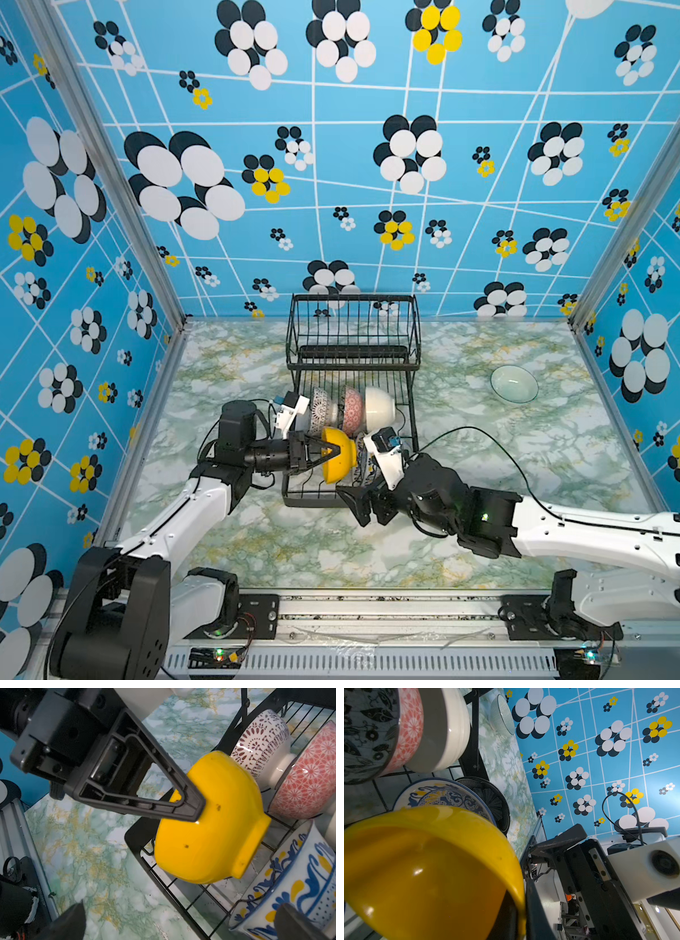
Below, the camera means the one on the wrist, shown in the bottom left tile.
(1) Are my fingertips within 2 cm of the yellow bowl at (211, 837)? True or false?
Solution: False
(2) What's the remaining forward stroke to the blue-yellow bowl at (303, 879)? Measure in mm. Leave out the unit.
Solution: 36
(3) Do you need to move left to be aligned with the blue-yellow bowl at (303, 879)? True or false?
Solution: False
